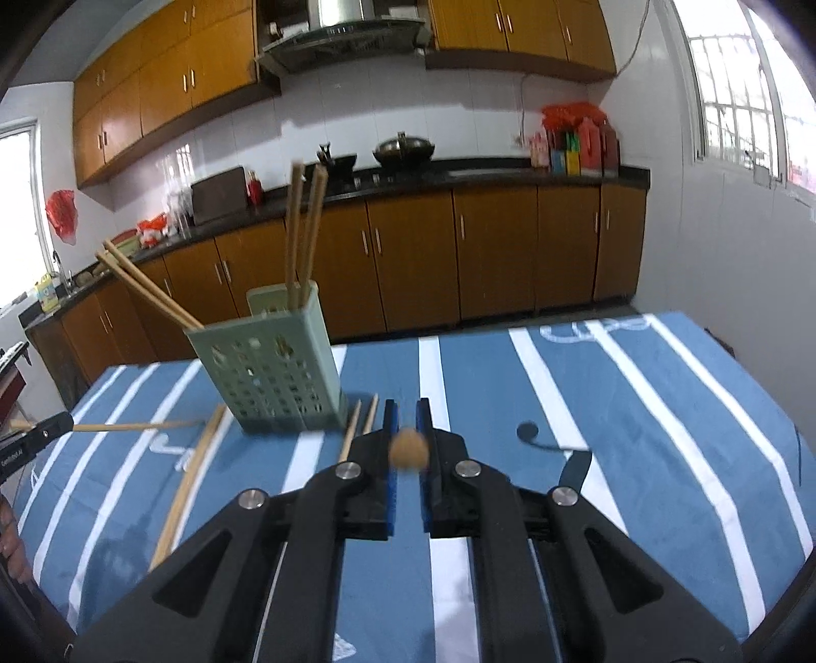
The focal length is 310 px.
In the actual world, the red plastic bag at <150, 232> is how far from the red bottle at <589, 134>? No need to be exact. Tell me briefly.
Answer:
Looks like 283 cm.
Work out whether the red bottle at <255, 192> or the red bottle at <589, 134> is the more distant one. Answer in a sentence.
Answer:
That's the red bottle at <255, 192>.
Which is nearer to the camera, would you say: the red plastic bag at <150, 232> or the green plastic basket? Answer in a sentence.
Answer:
Pretty sure it's the green plastic basket.
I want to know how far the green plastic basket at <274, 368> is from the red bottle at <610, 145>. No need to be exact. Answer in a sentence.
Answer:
I'd say 204 cm.
